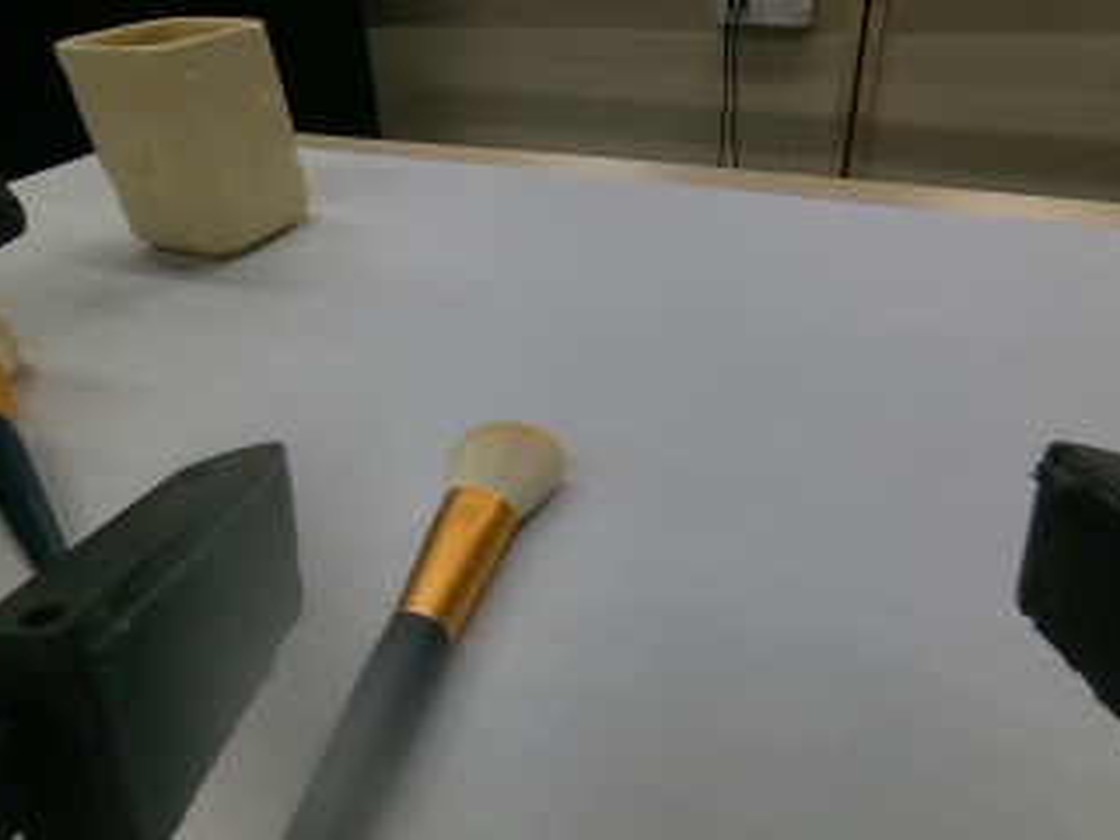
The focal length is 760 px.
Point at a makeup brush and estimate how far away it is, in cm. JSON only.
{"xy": [505, 463], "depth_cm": 23.0}
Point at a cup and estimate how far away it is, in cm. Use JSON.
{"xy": [176, 85], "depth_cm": 36.5}
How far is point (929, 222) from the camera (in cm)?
40.8
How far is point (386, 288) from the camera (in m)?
0.377
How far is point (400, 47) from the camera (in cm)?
165.2
